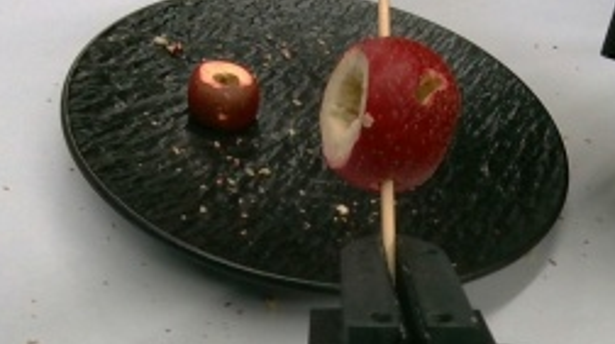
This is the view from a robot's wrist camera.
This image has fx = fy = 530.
Estimate depth: the red cored fruit near (225,91). I need it in mm. Just the number. 209
How broad is the red cored fruit near (225,91) (mm)? Just the number. 28
Along the viewing direction, how far away is the black textured plate near (237,196) (mm)? Just the number. 192
